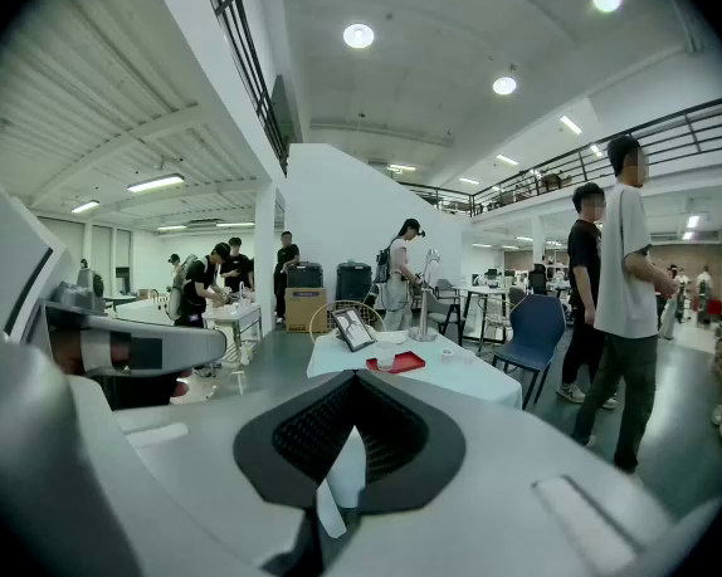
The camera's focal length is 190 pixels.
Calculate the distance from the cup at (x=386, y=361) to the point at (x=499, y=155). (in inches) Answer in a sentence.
The vector from the cup at (x=386, y=361) to the point at (x=499, y=155) has a length of 245.5 in.

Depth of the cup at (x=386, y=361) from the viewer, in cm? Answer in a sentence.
The z-distance from the camera to the cup at (x=386, y=361) is 60.4 cm.

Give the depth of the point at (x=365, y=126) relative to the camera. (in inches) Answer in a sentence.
The estimated depth of the point at (x=365, y=126) from the camera is 170.2 in.

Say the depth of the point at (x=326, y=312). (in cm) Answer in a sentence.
From the viewpoint of this photo, the point at (x=326, y=312) is 273.2 cm away.

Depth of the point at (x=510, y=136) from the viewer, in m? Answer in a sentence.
Measured from the camera, the point at (x=510, y=136) is 3.029 m away.

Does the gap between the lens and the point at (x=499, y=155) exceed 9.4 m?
No

